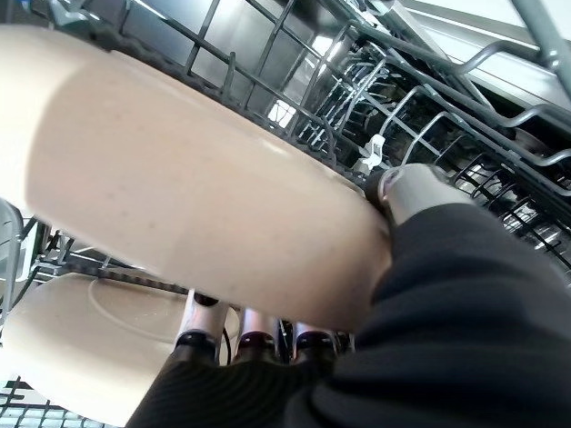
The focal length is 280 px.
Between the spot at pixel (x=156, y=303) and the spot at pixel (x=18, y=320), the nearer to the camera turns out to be the spot at pixel (x=18, y=320).
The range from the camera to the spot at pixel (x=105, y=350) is 16.9 cm.
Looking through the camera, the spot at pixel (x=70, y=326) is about 17.4 cm away.
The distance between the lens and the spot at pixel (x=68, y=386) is 15.2 cm.
